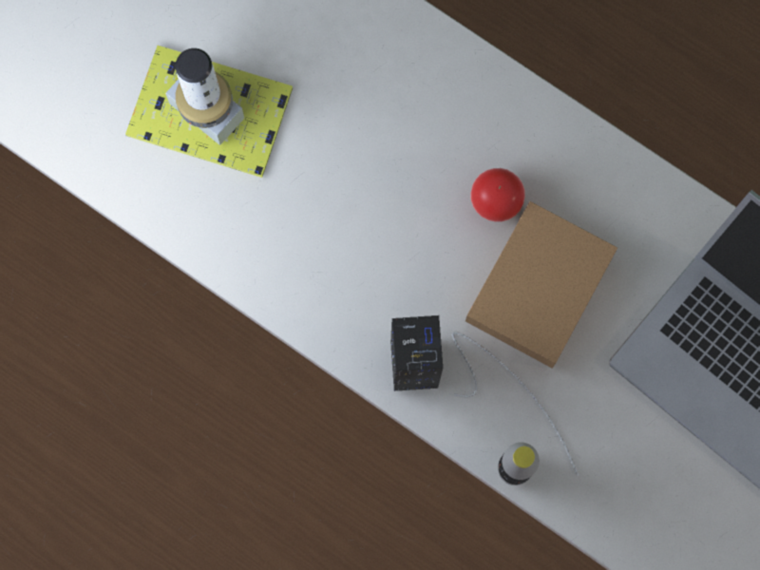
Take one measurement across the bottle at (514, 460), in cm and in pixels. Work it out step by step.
Actual size: about 5.1 cm
Endpoints: (505, 451), (530, 476)
Apparent size = sqrt((530 - 505)^2 + (476 - 451)^2) = 35 px
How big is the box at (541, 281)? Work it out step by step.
Actual size: about 20.9 cm
Endpoints: (508, 344), (573, 224)
Apparent size = sqrt((573 - 508)^2 + (344 - 224)^2) = 136 px
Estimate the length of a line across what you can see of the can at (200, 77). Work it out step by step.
Actual size: about 5.2 cm
Endpoints: (180, 84), (215, 73)
Apparent size = sqrt((215 - 180)^2 + (84 - 73)^2) = 37 px
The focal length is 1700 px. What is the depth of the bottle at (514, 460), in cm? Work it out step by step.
Depth = focal length * actual size / apparent size = 1700 * 5.1 / 35 = 247.7 cm
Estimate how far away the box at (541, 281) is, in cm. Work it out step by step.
Depth = focal length * actual size / apparent size = 1700 * 20.9 / 136 = 261.2 cm
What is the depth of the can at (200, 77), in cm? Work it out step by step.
Depth = focal length * actual size / apparent size = 1700 * 5.2 / 37 = 238.9 cm
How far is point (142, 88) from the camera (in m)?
2.66
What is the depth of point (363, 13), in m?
2.69
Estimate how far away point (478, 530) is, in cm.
327.5
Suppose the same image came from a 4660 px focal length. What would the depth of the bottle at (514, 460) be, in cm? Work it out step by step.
Depth = focal length * actual size / apparent size = 4660 * 5.1 / 35 = 679.0 cm
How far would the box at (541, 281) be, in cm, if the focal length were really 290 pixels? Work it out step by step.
Depth = focal length * actual size / apparent size = 290 * 20.9 / 136 = 44.6 cm
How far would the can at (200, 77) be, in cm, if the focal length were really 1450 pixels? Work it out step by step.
Depth = focal length * actual size / apparent size = 1450 * 5.2 / 37 = 203.8 cm
